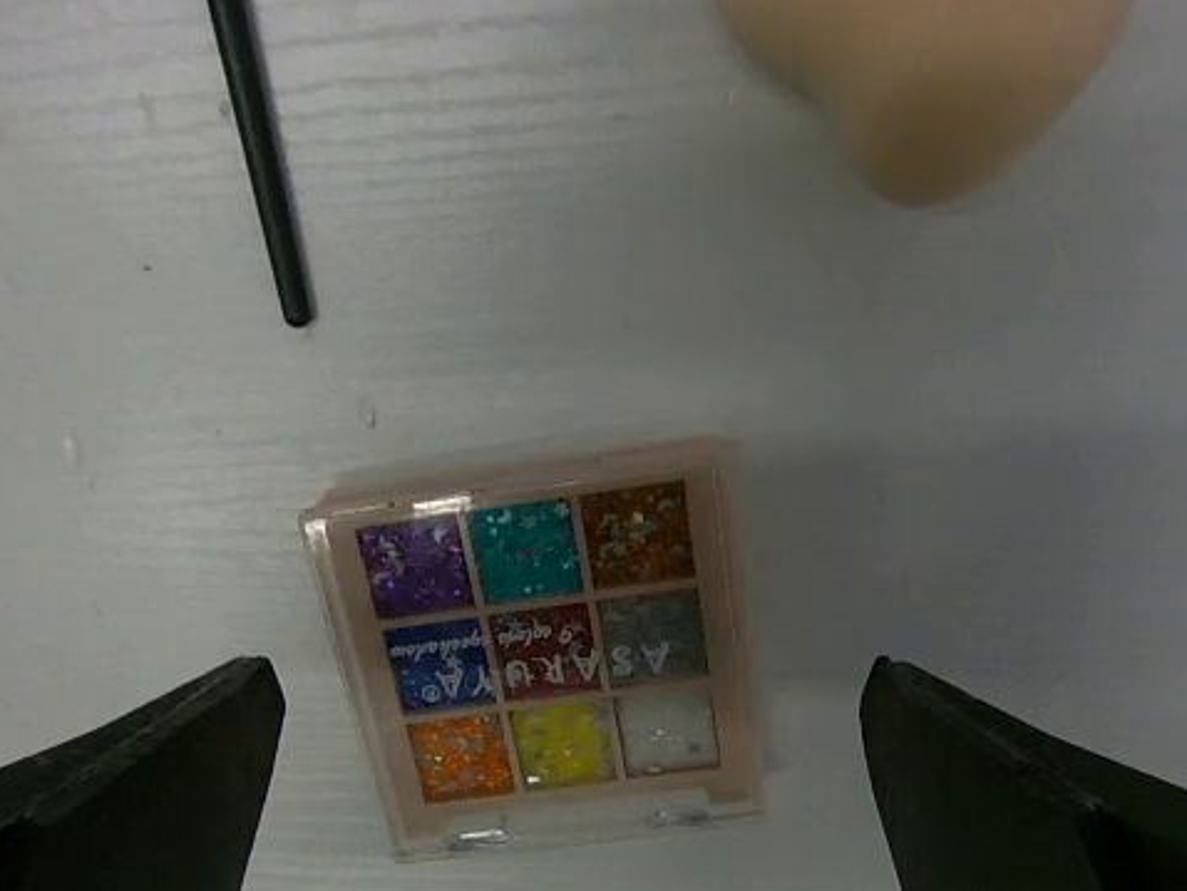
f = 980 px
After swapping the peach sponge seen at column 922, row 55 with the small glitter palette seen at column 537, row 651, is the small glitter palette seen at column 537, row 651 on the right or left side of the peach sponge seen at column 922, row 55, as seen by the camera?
right

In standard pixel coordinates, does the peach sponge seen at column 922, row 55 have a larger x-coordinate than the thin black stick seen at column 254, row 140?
yes

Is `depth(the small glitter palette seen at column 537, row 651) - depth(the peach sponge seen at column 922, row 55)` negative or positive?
positive

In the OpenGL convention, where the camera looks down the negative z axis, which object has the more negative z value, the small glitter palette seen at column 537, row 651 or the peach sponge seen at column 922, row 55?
the small glitter palette

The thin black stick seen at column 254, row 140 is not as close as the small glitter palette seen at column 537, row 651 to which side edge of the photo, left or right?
right

